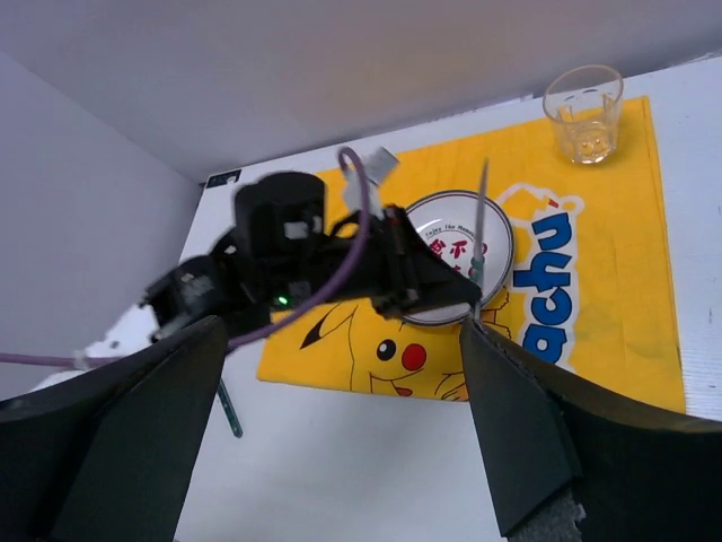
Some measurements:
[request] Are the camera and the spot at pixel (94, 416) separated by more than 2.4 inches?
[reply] Yes.
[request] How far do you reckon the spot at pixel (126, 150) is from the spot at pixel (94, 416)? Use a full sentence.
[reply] Going straight from the spot at pixel (126, 150) to the spot at pixel (94, 416) covers 40.0 inches.
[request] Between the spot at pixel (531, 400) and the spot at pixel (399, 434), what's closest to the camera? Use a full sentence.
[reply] Of the spot at pixel (531, 400) and the spot at pixel (399, 434), the camera is closer to the spot at pixel (531, 400).
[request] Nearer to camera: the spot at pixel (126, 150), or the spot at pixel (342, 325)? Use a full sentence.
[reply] The nearer to the camera, of the spot at pixel (126, 150) and the spot at pixel (342, 325), is the spot at pixel (342, 325).
